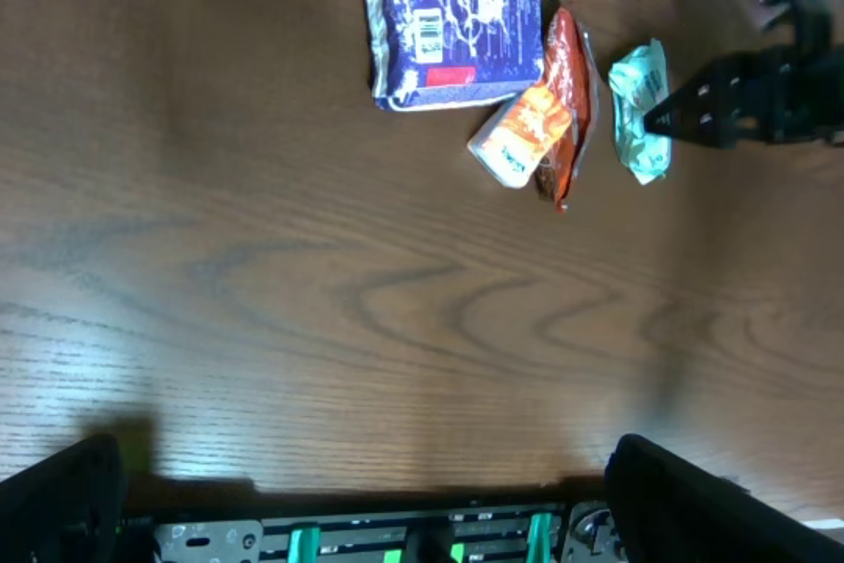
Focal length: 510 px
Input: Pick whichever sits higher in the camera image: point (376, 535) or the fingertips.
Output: The fingertips are higher in the camera image.
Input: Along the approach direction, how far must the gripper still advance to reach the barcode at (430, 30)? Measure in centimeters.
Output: Along the tool axis, the barcode at (430, 30) sits beyond the tool tip by 31 cm.
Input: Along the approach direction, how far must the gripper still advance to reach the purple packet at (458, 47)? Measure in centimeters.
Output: Along the tool axis, the purple packet at (458, 47) sits beyond the tool tip by 31 cm.
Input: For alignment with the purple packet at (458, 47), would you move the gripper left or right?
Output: Horizontally, the purple packet at (458, 47) is offset from the gripper to the right.
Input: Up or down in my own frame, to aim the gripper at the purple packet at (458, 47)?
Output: In the end effector's frame, pointing straight at the purple packet at (458, 47) requires the gripper to move up.
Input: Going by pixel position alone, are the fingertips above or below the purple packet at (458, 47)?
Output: The fingertips appear below the purple packet at (458, 47) in the photo.
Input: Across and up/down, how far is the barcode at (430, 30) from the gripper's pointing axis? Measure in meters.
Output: The sideways and vertical offset from the gripper's axis to the barcode at (430, 30) is 0.05 m to the right and 0.07 m up.
